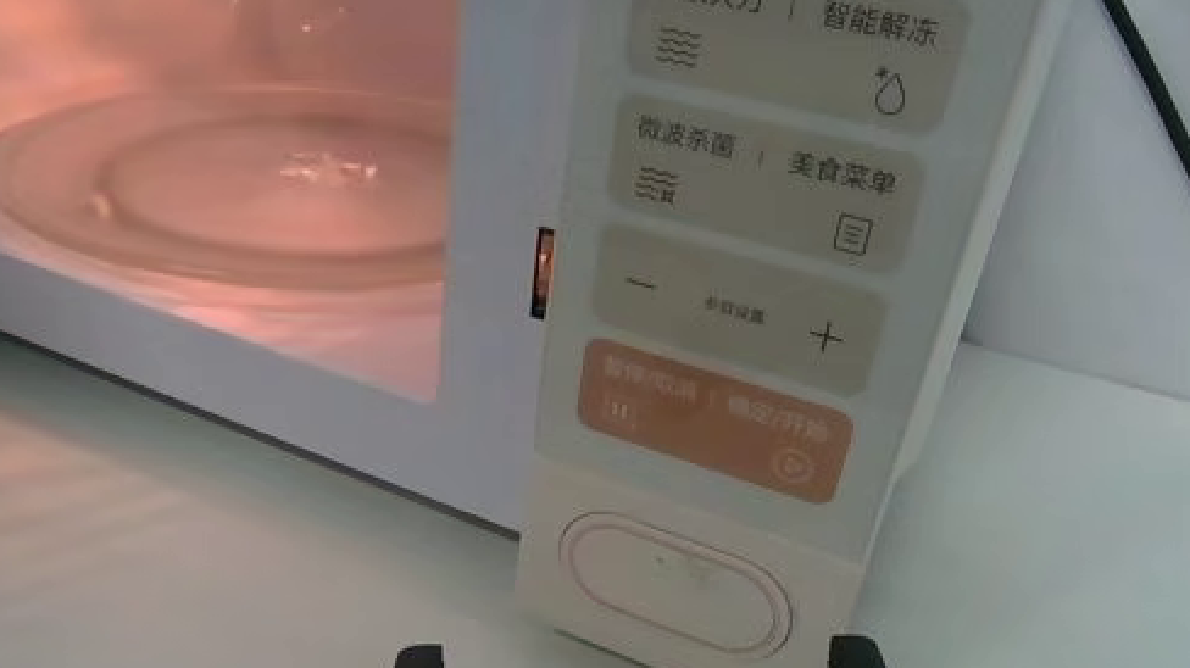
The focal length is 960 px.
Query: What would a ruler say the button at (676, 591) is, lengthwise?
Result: 56 mm.
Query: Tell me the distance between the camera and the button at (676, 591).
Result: 228 mm.
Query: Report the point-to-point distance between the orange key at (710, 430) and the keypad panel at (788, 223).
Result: 49 mm.
